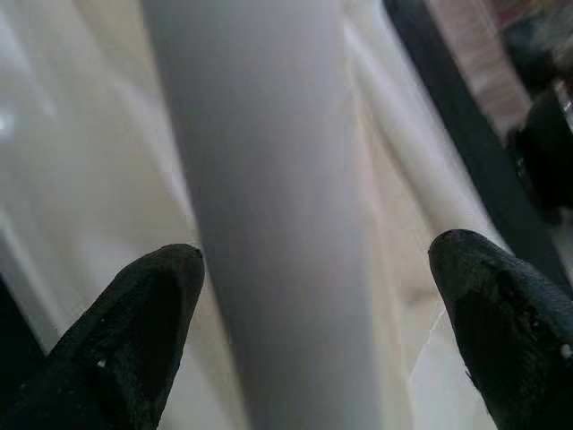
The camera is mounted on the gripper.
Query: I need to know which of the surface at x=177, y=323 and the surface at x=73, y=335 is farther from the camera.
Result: Between the surface at x=177, y=323 and the surface at x=73, y=335, the one lying at greater depth is the surface at x=177, y=323.
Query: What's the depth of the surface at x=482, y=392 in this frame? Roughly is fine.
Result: Seen from the camera, the surface at x=482, y=392 lies at a depth of 0.08 m.
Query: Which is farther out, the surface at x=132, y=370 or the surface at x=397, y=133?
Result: From the camera's viewpoint, the farther of the surface at x=132, y=370 and the surface at x=397, y=133 is the surface at x=397, y=133.
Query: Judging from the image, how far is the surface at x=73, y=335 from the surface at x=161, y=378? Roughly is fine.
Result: The distance separating the surface at x=73, y=335 and the surface at x=161, y=378 is roughly 0.02 m.
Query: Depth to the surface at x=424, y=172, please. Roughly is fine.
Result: Relative to the camera, the surface at x=424, y=172 sits at a depth of 0.30 m.
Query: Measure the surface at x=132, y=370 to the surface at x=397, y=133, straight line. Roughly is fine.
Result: distance from the surface at x=132, y=370 to the surface at x=397, y=133 is roughly 0.29 m
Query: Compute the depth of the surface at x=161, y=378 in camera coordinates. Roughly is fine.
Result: The distance from the camera to the surface at x=161, y=378 comes out to 0.08 m.
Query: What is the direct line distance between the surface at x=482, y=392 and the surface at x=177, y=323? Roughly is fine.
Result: The straight-line distance between the surface at x=482, y=392 and the surface at x=177, y=323 is 0.07 m.
